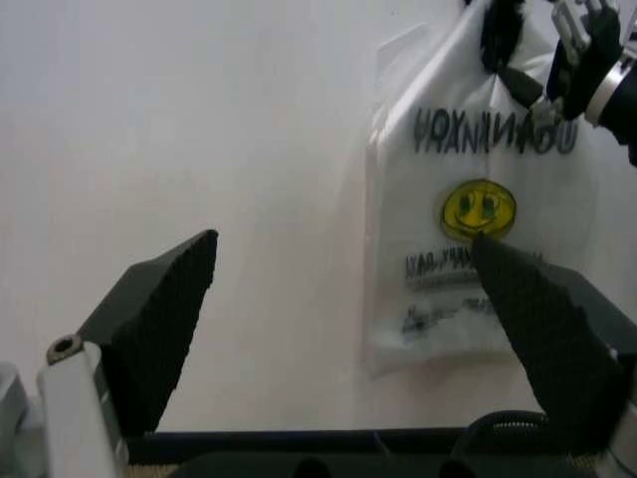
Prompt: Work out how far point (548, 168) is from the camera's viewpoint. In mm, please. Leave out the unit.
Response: 435

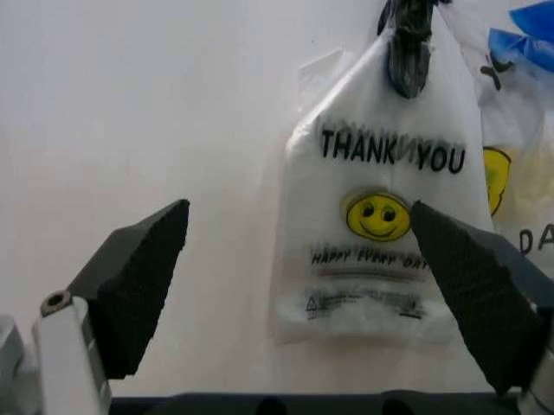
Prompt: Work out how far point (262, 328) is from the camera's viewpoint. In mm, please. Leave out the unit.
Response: 523

